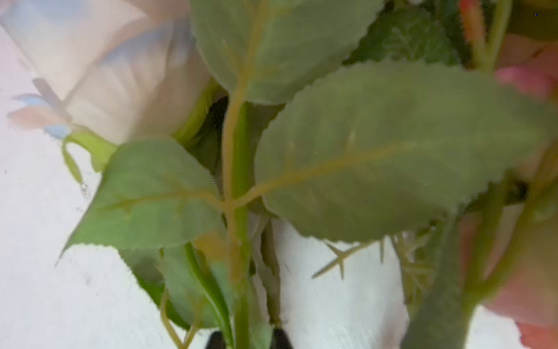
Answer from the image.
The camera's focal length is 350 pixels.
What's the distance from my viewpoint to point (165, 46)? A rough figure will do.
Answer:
9 cm
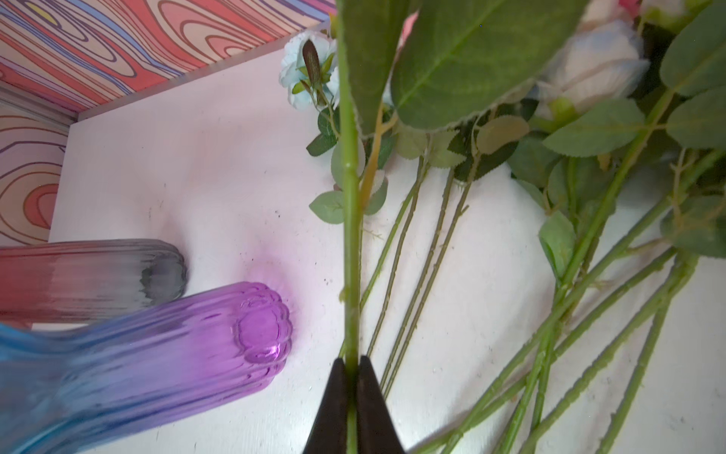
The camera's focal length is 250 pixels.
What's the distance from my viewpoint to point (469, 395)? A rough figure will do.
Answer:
21 cm
